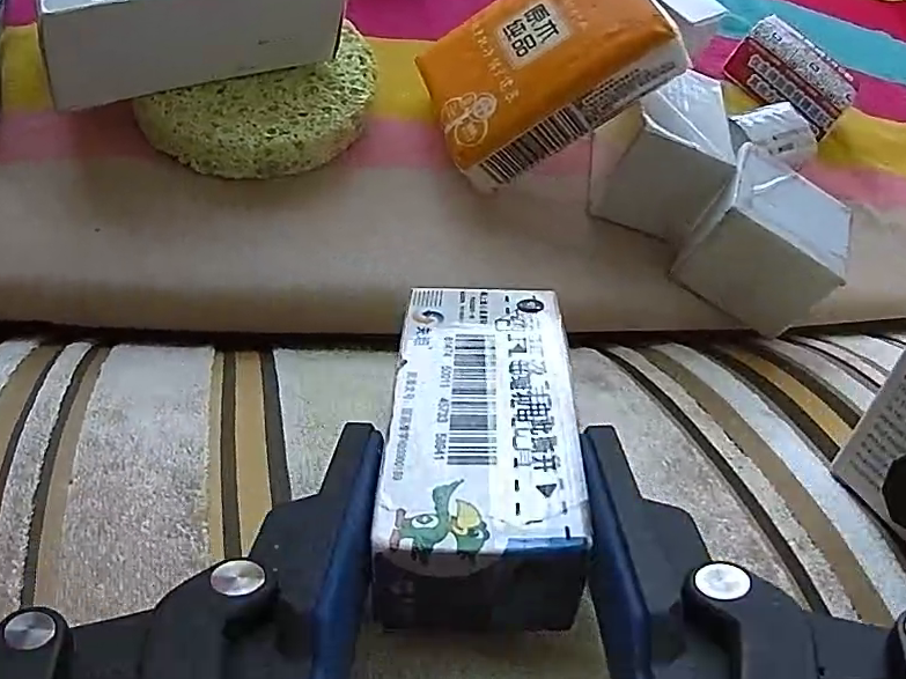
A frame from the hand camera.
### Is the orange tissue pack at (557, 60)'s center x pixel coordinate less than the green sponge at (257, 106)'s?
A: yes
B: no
B: no

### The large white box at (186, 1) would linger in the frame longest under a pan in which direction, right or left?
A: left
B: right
A: left

